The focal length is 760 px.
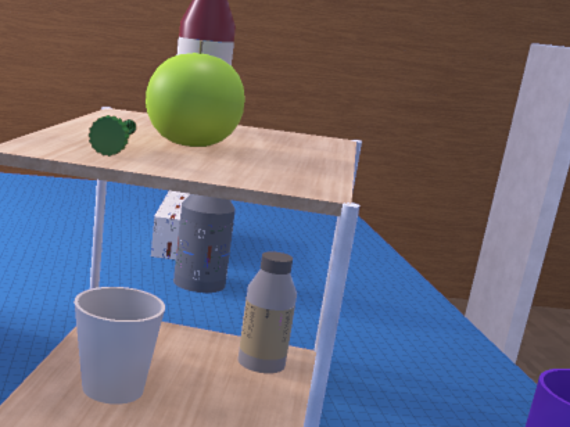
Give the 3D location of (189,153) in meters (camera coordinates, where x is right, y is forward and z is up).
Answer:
(-0.075, 0.595, 0.048)

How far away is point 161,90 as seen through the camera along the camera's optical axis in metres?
0.586

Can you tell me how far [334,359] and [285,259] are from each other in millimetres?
154

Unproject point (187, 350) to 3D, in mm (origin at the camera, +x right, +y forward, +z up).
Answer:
(-99, 771, -141)

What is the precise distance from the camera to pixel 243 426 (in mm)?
644

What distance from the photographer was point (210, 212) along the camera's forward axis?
0.933m

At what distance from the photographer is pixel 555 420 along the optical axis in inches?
23.82

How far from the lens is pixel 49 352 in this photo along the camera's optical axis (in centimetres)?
73.1

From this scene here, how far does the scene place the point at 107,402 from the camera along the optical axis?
0.640 m

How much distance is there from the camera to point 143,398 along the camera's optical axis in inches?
25.96

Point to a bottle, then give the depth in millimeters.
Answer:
(204, 243), 942 millimeters

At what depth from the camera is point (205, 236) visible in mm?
940
